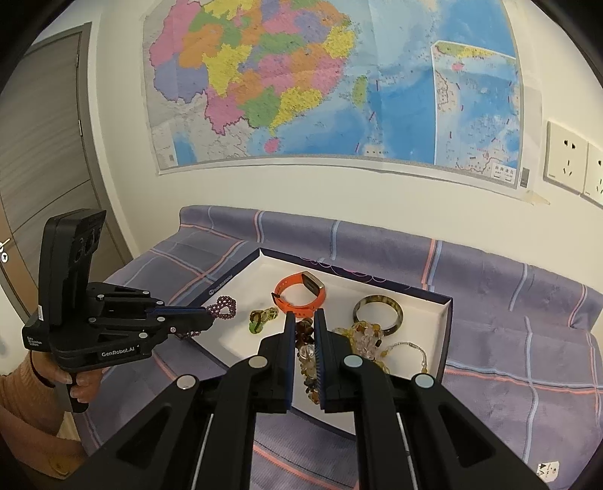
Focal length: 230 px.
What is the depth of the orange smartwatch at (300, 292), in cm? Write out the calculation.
Actual size ≈ 6.2 cm
Edges: (285, 313), (313, 275)
Size in the image = √((313 − 285)² + (313 − 275)²) = 47 px
Distance = focal length × actual size ÷ size in the image = 230 × 6.2 ÷ 47 = 30.3 cm
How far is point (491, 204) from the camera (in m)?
0.241
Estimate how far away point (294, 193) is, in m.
0.414
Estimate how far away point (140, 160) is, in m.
0.660
